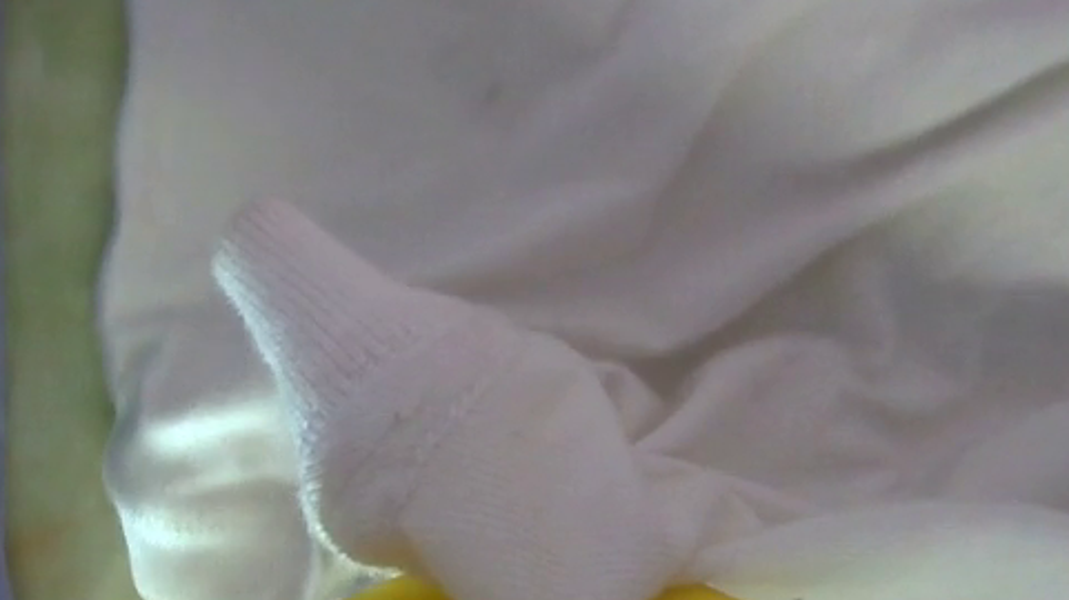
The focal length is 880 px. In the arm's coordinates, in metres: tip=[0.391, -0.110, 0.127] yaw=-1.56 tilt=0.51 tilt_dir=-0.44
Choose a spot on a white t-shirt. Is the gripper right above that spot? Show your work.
White t-shirt: at (465, 463)
Going straight down, the gripper lands at: (428, 360)
Error right in the picture ≈ -0.010 m (measured in the arm's xy plane; from this camera angle, the point appears right of the landing spot)
Error up in the picture ≈ 0.012 m (measured in the arm's xy plane; from this camera angle, the point appears below the landing spot)
Picture right, in the arm's axes = (cos(yaw), sin(yaw)) = (cos(-1.56), sin(-1.56)) = (0.011, -1.000)
Picture up, in the arm's axes = (-sin(yaw), cos(yaw)) = (1.000, 0.011)
Move = error right × picture right + error up × picture up = -0.010 × (0.011, -1.000) + 0.012 × (1.000, 0.011) = (0.012, 0.010) m
Target = tip + move = (0.391, -0.110) + (0.012, 0.010) = (0.403, -0.100) m
Distance to move = √(0.012² + 0.010²) = 0.016 m
Lined up (within 0.02 m)? 0.016 < 0.02, so yes
